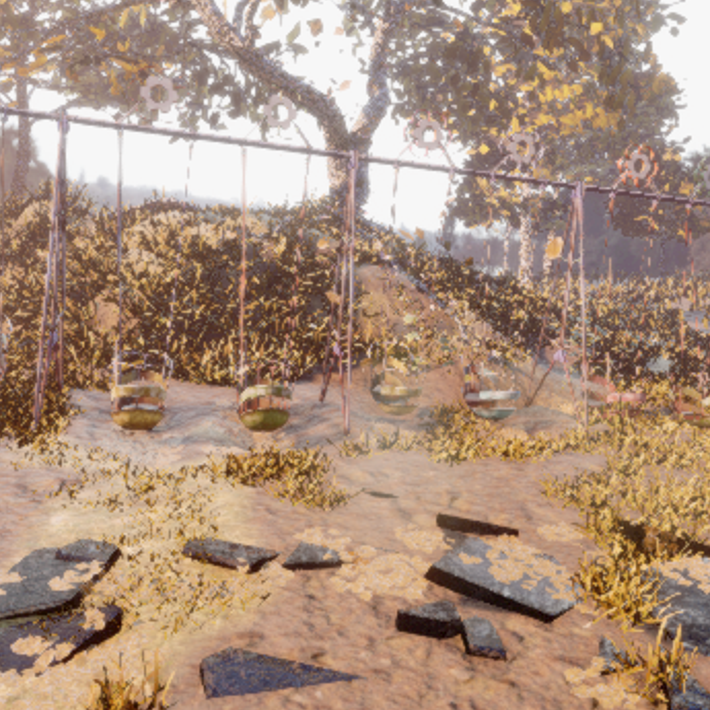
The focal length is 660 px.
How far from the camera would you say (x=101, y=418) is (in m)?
15.3

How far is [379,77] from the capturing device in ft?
100

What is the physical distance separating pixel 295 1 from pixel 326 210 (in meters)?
13.0

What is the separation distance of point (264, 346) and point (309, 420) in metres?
5.00

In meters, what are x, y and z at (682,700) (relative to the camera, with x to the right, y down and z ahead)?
(3.07, 3.19, 6.21)

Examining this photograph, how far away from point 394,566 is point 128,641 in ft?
10.6

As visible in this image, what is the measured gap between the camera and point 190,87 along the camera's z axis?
111ft

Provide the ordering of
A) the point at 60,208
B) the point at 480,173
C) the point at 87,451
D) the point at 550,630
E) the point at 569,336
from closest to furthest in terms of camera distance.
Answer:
the point at 550,630 → the point at 87,451 → the point at 60,208 → the point at 480,173 → the point at 569,336

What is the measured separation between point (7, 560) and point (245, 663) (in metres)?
3.65

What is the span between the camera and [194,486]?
1103 centimetres

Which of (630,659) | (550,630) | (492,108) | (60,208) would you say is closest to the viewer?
(630,659)

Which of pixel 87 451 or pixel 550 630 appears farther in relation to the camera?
pixel 87 451

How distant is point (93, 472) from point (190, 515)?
2408 millimetres

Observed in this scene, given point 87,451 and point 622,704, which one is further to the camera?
point 87,451

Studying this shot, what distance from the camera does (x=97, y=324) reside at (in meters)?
19.9

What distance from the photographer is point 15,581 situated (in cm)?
788

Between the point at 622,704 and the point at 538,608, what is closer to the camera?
the point at 622,704

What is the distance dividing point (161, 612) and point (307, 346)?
44.9 ft

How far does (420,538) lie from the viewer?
378 inches

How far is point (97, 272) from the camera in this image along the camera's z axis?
20.8 meters

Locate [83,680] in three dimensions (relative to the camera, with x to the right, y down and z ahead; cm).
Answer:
(-238, 285, 635)

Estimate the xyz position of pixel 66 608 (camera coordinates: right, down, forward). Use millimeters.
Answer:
(-2760, 2415, 6887)

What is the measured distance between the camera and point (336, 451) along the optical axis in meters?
13.4
